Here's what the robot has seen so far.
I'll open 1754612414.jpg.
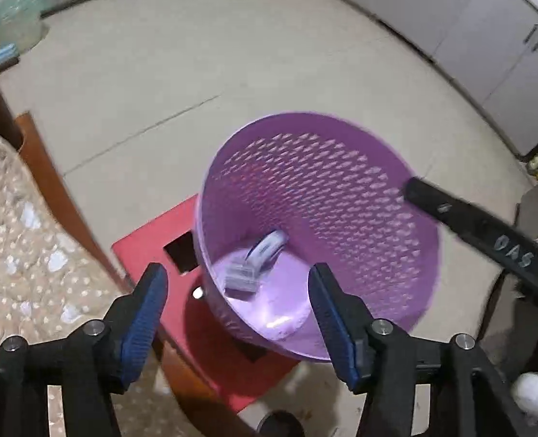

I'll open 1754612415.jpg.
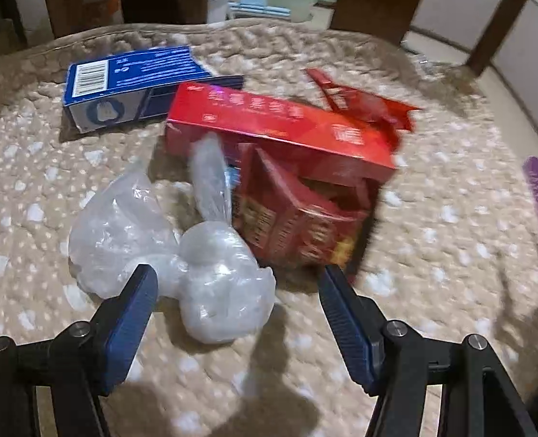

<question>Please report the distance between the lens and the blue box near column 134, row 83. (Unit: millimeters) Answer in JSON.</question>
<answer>{"answer_mm": 165}</answer>
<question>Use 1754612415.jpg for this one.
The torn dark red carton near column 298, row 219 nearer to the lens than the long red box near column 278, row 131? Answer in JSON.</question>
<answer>{"answer": true}</answer>
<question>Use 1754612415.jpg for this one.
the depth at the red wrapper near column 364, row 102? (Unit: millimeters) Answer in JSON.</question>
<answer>{"answer_mm": 172}</answer>
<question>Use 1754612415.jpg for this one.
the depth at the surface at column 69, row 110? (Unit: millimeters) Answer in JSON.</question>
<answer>{"answer_mm": 152}</answer>
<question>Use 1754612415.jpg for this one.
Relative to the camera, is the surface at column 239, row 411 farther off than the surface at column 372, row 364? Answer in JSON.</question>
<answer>{"answer": true}</answer>
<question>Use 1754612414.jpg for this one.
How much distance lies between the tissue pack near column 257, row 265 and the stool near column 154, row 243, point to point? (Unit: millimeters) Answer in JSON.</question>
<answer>{"answer_mm": 154}</answer>
